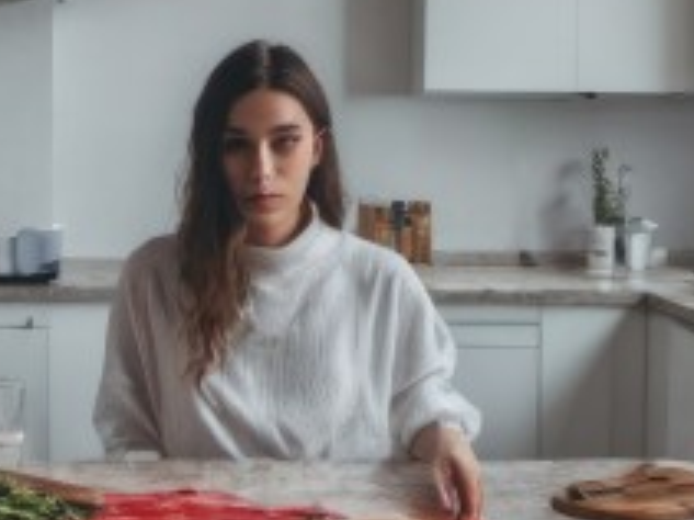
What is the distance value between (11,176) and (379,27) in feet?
3.93

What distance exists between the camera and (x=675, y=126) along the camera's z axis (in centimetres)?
460

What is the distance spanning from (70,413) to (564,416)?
1.31 meters

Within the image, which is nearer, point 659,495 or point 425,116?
point 659,495

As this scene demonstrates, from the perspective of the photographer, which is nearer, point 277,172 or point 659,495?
point 659,495

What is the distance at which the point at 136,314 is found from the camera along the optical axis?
224 cm

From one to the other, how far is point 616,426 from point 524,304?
41cm

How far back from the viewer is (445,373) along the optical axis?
7.24ft

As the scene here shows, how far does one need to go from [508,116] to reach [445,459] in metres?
2.89

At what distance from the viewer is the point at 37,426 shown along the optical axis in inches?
150

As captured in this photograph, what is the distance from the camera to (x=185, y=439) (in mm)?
2155

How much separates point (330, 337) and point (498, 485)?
17.0 inches

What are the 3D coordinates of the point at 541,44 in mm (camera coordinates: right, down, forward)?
(541, -608, 4166)

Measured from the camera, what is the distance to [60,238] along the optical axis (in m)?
4.16

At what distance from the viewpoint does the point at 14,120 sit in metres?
4.26

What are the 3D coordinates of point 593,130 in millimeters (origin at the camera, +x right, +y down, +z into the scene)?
(750, -401, 4569)

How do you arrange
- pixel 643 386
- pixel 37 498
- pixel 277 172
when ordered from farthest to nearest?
1. pixel 643 386
2. pixel 277 172
3. pixel 37 498

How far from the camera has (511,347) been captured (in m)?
3.92

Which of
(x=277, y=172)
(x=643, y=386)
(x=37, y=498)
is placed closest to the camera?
(x=37, y=498)

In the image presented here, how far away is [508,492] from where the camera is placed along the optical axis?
181 cm

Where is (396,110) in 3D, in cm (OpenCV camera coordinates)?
(15, -46, 447)

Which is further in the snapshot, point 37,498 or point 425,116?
point 425,116

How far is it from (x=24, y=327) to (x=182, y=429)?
5.65ft
